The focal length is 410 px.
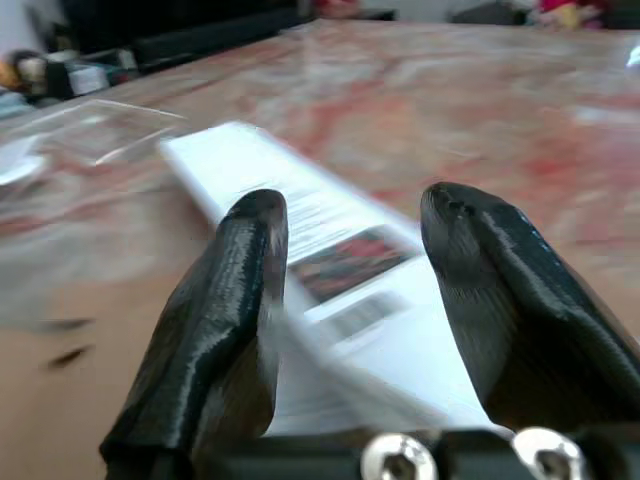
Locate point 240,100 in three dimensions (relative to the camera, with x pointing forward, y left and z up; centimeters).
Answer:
(57.1, 10.9, 18.8)

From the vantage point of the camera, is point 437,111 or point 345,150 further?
point 437,111

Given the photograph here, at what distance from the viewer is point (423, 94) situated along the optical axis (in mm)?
510

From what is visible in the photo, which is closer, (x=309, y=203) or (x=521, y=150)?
(x=309, y=203)

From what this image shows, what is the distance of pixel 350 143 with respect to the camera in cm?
39.4

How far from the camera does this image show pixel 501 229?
6.7 cm

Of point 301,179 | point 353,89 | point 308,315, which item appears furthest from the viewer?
point 353,89

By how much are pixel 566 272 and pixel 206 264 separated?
0.055 m

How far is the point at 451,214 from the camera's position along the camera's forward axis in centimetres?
7.8

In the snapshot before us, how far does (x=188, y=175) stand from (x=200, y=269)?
221 millimetres

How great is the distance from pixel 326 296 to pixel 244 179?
131 millimetres

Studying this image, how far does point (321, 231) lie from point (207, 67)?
74.4 centimetres

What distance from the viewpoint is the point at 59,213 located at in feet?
1.099

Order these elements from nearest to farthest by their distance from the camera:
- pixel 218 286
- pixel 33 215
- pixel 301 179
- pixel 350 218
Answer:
1. pixel 218 286
2. pixel 350 218
3. pixel 301 179
4. pixel 33 215

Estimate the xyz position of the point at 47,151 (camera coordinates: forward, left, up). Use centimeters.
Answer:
(46.1, 30.7, 9.4)

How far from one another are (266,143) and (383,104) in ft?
0.785

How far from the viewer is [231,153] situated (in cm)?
29.3

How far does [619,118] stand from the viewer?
1.280 feet

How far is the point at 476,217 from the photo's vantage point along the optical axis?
0.071m

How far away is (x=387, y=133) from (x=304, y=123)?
0.103 meters

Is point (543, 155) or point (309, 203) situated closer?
point (309, 203)

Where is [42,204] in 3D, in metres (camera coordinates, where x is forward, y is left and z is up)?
(0.351, 0.239, 0.025)

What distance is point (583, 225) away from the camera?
251 mm
